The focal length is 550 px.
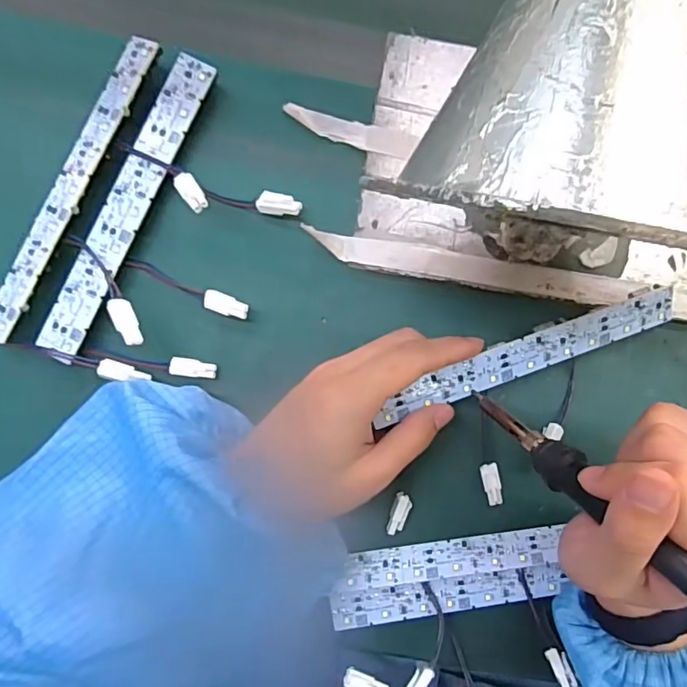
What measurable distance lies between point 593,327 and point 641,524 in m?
0.158

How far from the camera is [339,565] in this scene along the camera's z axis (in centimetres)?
31.6

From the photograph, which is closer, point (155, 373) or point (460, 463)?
point (460, 463)

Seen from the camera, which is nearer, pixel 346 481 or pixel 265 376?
pixel 346 481

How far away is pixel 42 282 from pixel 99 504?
0.465 feet

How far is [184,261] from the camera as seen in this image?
0.369 m

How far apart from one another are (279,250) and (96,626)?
227mm

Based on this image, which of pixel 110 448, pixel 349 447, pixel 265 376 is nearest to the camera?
pixel 349 447

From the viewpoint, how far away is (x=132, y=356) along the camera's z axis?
0.362m

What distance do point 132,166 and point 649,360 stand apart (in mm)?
332

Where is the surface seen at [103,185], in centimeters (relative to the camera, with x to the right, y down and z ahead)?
(-13.2, -8.4, 37.6)

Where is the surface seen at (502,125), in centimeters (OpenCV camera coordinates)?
(5.5, -7.1, 19.5)

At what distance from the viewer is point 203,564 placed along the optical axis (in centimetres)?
30.0

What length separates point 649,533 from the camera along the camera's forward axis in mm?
170

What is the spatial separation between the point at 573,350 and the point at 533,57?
0.542 ft

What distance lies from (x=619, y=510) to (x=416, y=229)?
22.3 cm

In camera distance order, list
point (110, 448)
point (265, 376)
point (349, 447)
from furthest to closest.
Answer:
point (265, 376)
point (110, 448)
point (349, 447)

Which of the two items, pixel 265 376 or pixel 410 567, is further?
pixel 265 376

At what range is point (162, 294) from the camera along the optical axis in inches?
14.43

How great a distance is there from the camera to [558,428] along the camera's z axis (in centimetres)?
31.8

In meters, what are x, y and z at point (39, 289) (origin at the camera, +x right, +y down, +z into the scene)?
(-0.170, -0.024, 0.373)

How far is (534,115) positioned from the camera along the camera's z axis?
7.43 inches

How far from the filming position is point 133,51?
1.246 feet
